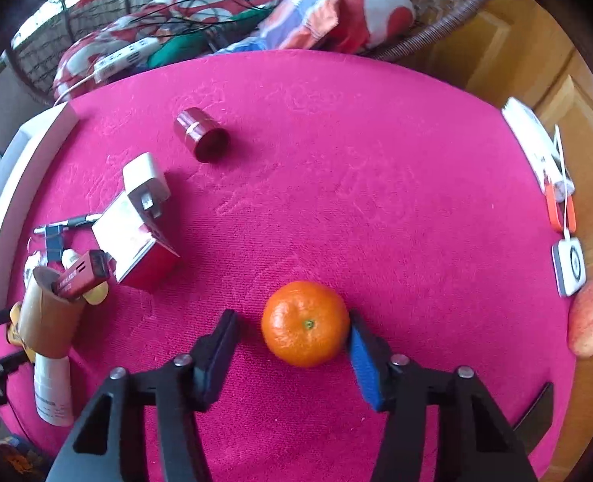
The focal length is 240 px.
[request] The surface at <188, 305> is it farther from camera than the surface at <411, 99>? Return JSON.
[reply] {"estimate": false}
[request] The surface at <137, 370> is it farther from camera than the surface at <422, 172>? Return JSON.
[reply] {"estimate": false}
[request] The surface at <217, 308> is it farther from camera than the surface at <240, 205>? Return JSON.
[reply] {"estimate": false}
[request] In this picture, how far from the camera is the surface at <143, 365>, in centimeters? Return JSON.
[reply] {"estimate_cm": 10.8}
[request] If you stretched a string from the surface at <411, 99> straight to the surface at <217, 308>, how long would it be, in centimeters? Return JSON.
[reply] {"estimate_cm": 25.7}
